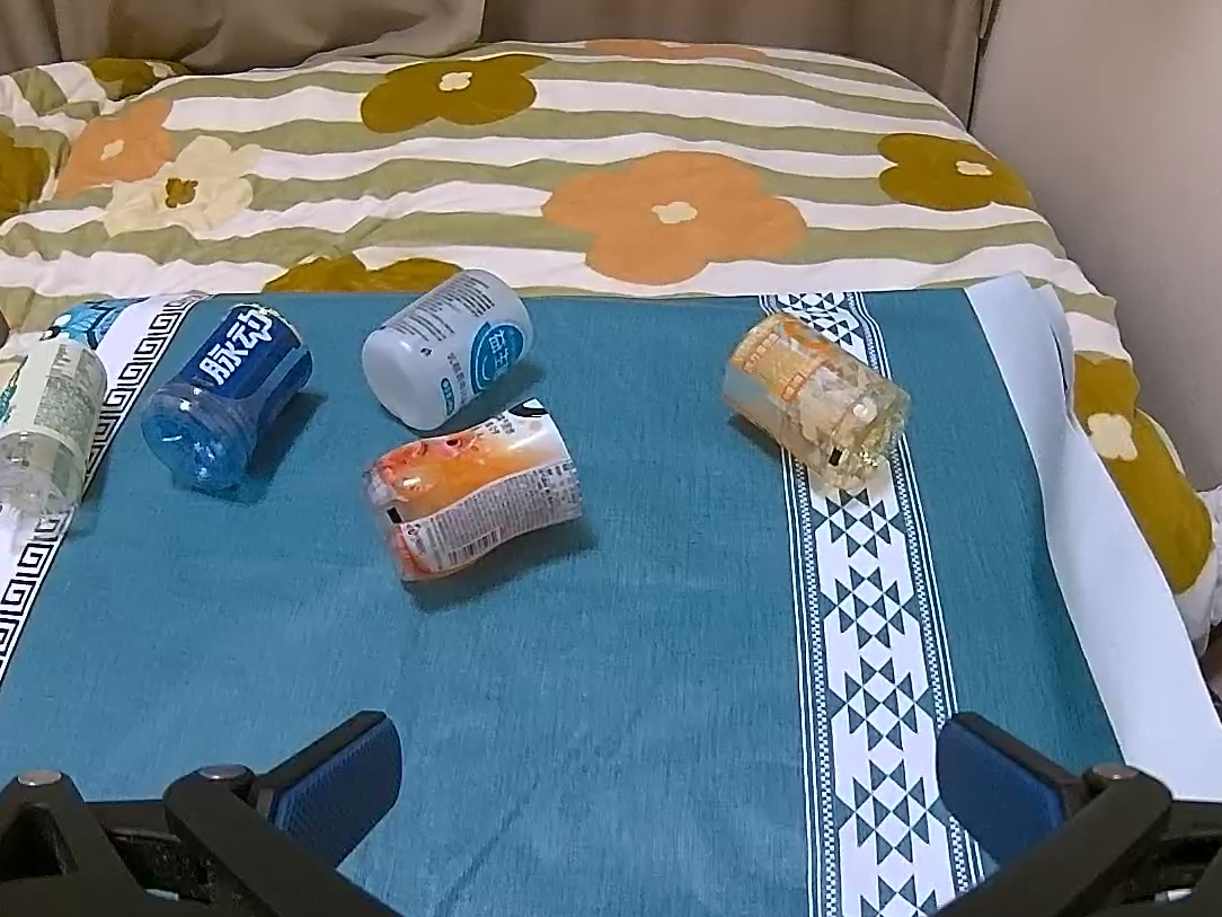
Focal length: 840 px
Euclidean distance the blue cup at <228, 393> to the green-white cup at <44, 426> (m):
0.115
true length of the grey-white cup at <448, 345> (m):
0.091
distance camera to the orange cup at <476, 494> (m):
0.344
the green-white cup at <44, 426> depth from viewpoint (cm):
35.7
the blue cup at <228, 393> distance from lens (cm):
37.6
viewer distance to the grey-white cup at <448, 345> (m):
0.401
